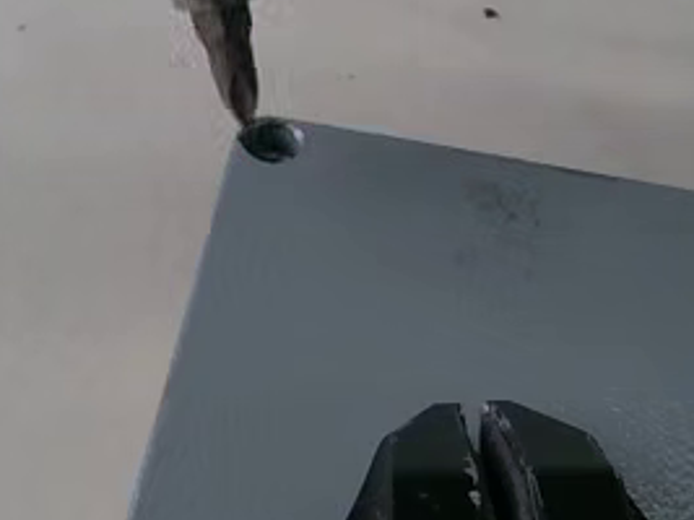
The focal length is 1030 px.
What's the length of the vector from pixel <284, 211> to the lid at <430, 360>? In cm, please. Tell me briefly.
~2.7 centimeters
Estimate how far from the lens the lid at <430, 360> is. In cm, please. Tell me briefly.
Depth: 11.4 centimeters.
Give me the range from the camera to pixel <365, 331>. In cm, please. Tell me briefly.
It's roughly 11.5 centimeters from the lens.
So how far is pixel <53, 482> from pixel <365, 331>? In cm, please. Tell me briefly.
Roughly 6.8 centimeters in a straight line.
